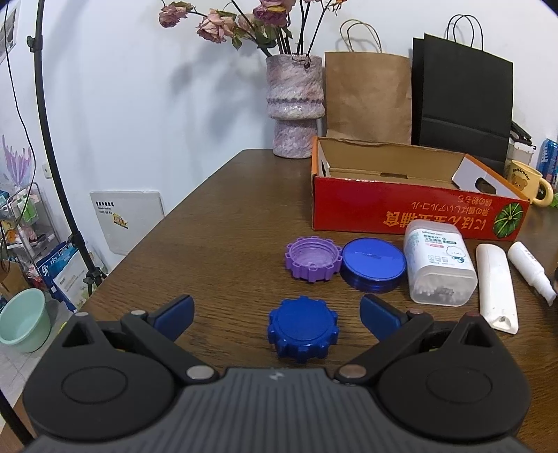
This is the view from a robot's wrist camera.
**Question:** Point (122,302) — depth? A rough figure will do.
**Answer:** ~22cm

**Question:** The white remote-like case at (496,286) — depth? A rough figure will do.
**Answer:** ~19cm

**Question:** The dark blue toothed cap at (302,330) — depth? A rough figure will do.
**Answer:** ~17cm

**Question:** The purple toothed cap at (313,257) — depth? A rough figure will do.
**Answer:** ~24cm

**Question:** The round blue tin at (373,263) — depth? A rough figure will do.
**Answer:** ~23cm

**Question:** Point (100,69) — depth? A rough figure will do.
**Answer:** ~64cm

